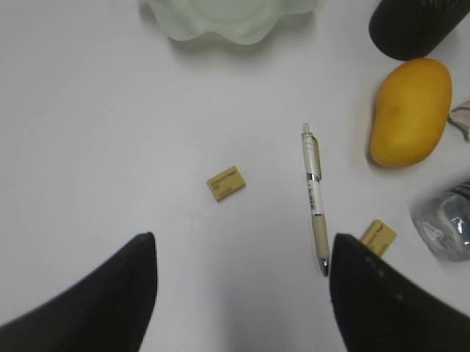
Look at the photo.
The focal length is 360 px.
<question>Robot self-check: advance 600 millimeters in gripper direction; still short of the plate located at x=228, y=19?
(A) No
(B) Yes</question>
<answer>(A)</answer>
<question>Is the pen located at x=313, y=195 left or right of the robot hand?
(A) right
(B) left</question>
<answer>(A)</answer>
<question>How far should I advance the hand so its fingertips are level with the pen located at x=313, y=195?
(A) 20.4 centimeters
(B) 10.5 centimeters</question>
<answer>(A)</answer>
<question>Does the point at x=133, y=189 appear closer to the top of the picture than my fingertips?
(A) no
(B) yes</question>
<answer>(B)</answer>
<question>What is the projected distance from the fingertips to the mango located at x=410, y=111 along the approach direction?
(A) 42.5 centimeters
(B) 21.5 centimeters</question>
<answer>(B)</answer>
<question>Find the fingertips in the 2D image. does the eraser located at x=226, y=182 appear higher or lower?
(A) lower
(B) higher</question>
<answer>(B)</answer>
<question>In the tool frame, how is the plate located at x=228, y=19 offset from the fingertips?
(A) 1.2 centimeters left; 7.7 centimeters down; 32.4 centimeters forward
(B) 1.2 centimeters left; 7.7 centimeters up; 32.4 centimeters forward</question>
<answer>(B)</answer>
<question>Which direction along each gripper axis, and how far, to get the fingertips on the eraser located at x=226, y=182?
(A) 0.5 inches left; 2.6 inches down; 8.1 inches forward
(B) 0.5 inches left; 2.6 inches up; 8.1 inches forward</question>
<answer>(A)</answer>
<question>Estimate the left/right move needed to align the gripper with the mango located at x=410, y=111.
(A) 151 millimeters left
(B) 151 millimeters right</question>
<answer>(B)</answer>
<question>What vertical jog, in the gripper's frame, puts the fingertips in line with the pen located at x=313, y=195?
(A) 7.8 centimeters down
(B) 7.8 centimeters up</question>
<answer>(A)</answer>
